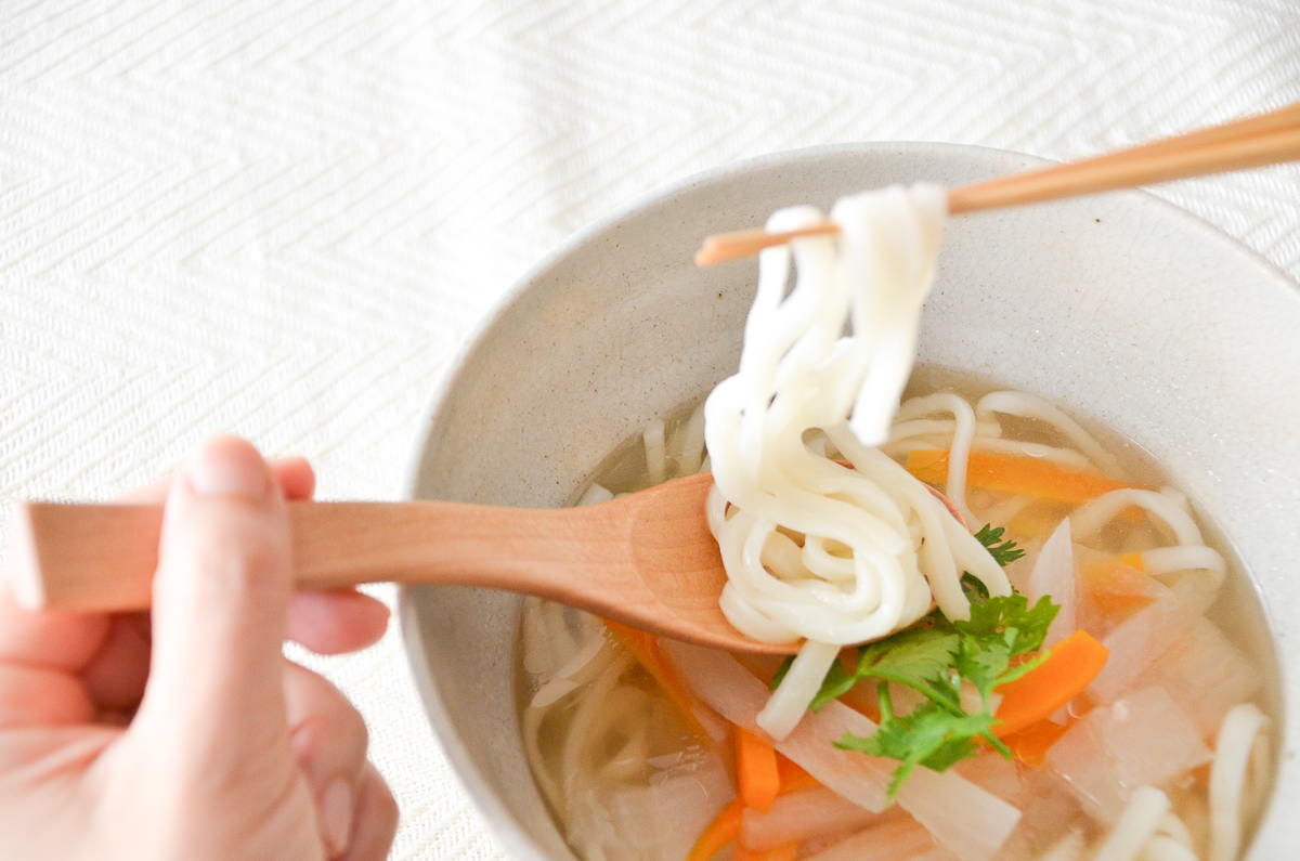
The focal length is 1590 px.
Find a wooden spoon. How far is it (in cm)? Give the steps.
Location: (418, 544)
Endpoints: (15, 544), (717, 563)
Size in the image = sqrt((717 - 15)^2 + (563 - 544)^2) = 702 px
Actual size ≈ 11.4 cm
Depth = focal length * actual size / size in the image = 1590 * 11.4 / 702 = 25.8 cm
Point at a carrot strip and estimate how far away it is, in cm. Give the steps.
Location: (1014, 477)
Endpoints: (908, 460), (1126, 486)
Size in the image = sqrt((1126 - 908)^2 + (486 - 460)^2) = 220 px
Actual size ≈ 4.6 cm
Depth = focal length * actual size / size in the image = 1590 * 4.6 / 220 = 33.2 cm
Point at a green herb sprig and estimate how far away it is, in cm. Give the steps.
Location: (944, 673)
Endpoints: (860, 751), (1045, 597)
Size in the image = sqrt((1045 - 860)^2 + (751 - 597)^2) = 241 px
Actual size ≈ 4.2 cm
Depth = focal length * actual size / size in the image = 1590 * 4.2 / 241 = 27.7 cm
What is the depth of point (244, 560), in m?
0.221
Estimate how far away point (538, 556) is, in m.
0.266
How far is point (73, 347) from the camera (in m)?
0.362
